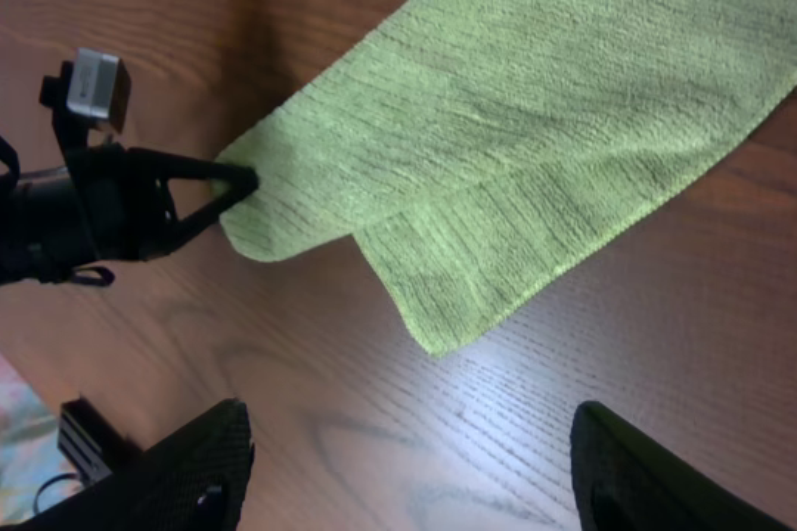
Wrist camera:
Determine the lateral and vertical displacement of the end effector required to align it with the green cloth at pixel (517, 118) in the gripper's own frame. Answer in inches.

2.3 to the right / 1.4 up

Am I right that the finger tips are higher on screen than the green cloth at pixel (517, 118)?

no

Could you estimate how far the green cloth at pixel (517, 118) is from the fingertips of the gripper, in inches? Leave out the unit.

7.9

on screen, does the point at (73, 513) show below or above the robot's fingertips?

below

